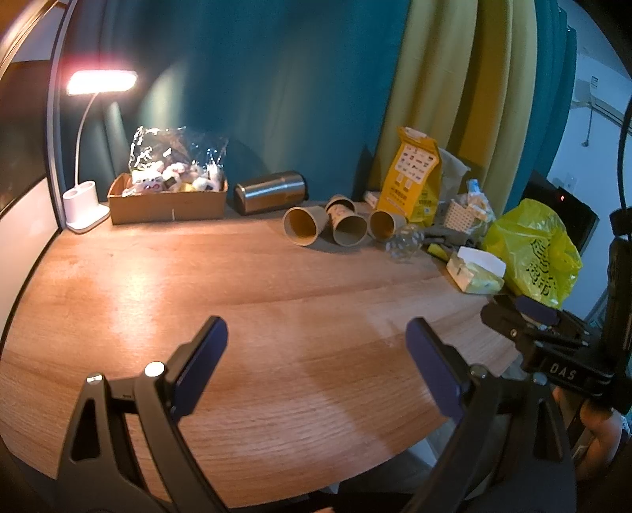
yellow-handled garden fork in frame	False.
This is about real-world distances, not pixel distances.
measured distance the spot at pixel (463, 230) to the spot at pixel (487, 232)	8.9cm.
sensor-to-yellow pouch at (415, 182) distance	54.1cm.
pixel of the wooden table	(277, 300)
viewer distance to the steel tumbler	51.1cm.
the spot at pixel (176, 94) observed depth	36.2cm.
